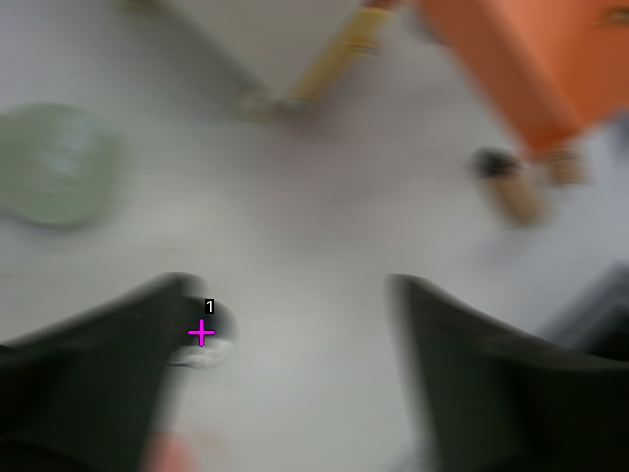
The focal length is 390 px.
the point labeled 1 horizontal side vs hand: Left.
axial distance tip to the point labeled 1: 1.2 inches.
